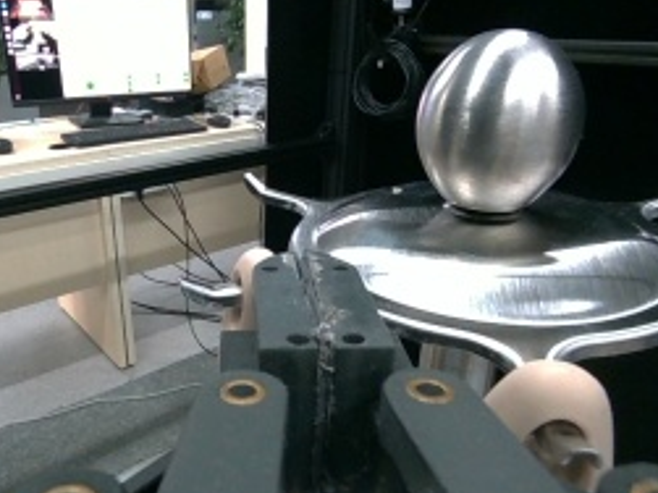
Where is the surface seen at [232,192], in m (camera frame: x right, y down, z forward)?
(-0.317, -0.173, 1.821)

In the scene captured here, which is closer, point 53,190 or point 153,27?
point 53,190

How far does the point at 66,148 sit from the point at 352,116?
0.77 meters

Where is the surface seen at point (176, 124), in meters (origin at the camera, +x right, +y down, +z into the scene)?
(-0.480, -0.383, 1.751)

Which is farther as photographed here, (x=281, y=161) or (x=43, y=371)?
(x=43, y=371)

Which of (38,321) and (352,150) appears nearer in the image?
(352,150)

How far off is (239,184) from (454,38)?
2.678 ft

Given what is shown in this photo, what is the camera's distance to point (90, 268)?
160.5cm

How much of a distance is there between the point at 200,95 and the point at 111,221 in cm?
65.6

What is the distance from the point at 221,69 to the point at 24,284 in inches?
41.12

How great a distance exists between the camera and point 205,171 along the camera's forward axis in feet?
4.04

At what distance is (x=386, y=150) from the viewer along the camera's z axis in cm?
145.9

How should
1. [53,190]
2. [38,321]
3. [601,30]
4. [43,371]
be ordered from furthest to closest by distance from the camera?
[38,321], [43,371], [601,30], [53,190]

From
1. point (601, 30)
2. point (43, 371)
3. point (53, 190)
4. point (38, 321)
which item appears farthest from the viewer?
point (38, 321)

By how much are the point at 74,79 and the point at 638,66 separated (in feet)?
4.83

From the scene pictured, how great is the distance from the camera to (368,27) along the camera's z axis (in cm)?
134.5

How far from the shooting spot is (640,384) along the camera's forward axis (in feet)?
4.03

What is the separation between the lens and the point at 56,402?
1594 mm

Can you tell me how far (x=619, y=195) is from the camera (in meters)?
1.17

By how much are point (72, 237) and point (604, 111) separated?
51.62 inches

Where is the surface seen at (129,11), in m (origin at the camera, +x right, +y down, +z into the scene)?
(-0.621, -0.732, 1.719)

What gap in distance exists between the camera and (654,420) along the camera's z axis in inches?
48.30

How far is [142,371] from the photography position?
177.4 centimetres
